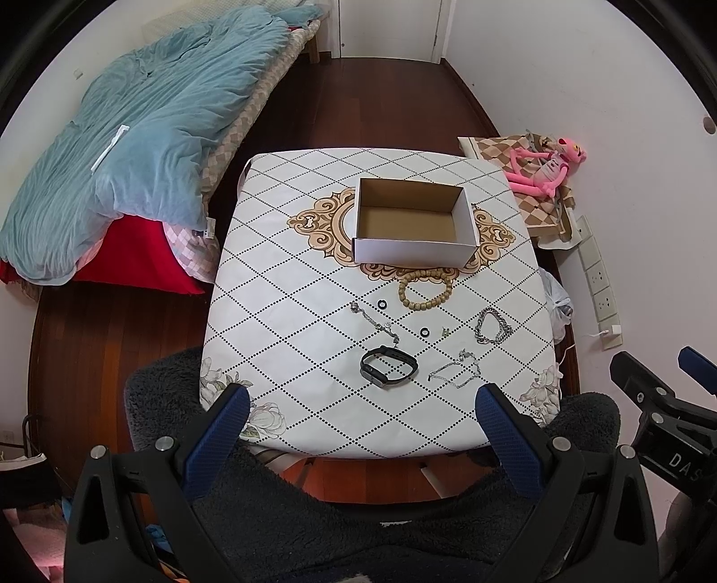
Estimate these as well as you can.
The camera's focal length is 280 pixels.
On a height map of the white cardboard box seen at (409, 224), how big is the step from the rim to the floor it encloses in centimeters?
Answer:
6.6 cm
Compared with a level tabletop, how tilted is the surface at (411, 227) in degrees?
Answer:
1°
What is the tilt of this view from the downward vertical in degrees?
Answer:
23°
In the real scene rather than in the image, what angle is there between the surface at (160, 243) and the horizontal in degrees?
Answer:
73°
